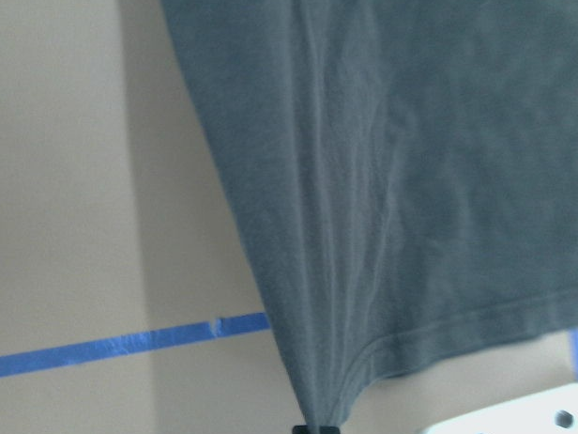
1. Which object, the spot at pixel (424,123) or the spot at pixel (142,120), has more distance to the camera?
The spot at pixel (424,123)
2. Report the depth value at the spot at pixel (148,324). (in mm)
232 mm
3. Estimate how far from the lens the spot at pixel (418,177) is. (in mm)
275 mm
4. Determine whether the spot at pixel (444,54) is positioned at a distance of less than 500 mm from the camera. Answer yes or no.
Yes
